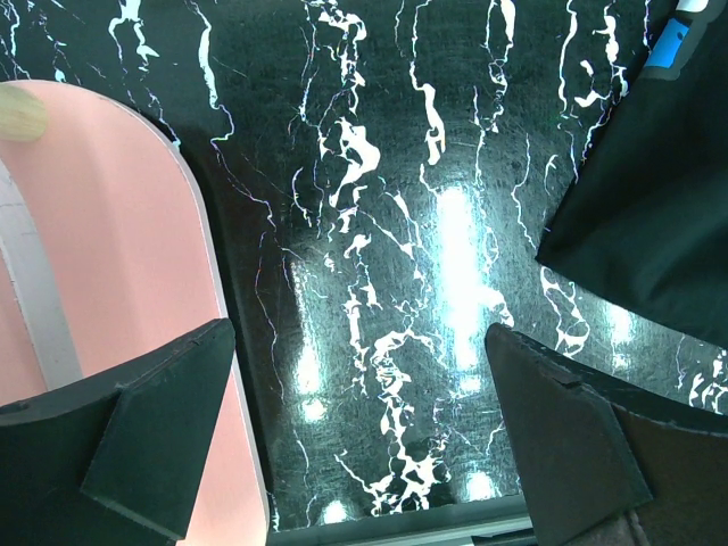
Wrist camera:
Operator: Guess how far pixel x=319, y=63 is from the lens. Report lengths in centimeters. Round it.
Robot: Roughly 29 centimeters.
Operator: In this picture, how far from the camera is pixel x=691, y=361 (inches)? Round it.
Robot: 14 inches.
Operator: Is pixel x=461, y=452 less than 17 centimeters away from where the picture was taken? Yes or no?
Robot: no
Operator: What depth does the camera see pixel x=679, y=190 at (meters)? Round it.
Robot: I'd say 0.31 meters.
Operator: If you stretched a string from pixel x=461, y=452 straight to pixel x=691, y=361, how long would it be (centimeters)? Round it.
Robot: It comes to 20 centimeters.
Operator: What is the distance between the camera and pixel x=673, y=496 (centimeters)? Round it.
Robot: Its depth is about 6 centimeters.
